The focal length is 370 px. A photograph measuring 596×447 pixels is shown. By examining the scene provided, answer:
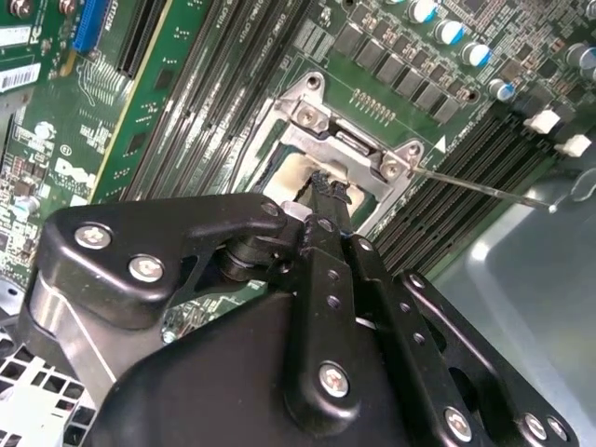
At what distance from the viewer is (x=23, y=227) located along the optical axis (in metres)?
0.196

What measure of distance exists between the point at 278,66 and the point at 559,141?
120 millimetres

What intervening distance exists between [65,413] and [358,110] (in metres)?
0.259

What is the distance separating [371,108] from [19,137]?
0.531 feet

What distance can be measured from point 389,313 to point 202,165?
118 millimetres

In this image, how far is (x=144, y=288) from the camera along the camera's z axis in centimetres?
6.5

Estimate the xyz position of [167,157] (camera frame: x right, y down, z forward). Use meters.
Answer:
(-0.060, -0.030, 0.171)

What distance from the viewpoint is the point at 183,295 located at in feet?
0.310

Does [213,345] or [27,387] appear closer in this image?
[213,345]

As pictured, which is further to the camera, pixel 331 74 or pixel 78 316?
pixel 331 74

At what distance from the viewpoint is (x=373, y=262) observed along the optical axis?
4.63 inches

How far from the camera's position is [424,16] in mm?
135

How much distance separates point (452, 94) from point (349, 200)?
2.49 inches

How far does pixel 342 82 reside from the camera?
0.510 ft

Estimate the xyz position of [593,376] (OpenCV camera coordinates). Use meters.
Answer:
(0.103, 0.054, 0.126)

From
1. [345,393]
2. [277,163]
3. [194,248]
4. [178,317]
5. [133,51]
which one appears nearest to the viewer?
[345,393]

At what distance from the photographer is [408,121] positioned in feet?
0.540

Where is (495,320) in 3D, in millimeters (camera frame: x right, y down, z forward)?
(91, 45, 167)

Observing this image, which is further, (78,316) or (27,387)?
(27,387)

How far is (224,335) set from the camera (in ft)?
0.223

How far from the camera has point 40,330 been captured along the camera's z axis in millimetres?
73

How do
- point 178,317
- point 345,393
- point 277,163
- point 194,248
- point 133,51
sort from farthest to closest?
point 178,317 > point 277,163 > point 133,51 > point 194,248 > point 345,393

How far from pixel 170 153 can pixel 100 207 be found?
0.326ft
